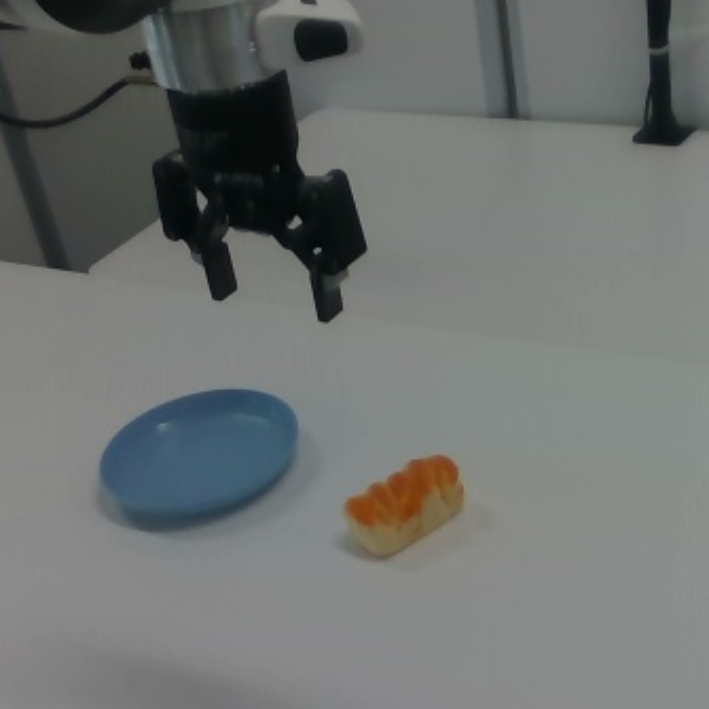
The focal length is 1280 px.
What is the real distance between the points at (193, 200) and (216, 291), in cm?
6.4
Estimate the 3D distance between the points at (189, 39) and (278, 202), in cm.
12.0
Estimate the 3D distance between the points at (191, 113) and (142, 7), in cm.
10.3
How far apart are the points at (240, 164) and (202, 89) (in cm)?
4.9
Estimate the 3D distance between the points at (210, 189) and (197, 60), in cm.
11.2
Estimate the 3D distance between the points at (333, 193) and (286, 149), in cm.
4.0
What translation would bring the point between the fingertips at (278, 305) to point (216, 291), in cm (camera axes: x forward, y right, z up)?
0.7, -4.4, 1.1
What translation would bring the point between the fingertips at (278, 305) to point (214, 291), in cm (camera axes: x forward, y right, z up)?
0.8, -4.5, 1.1
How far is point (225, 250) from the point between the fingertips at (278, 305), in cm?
5.5
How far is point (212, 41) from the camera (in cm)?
74.4
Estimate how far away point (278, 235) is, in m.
0.828
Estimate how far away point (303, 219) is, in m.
0.849
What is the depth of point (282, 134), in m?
0.800
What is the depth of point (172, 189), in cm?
86.1
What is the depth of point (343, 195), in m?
0.815
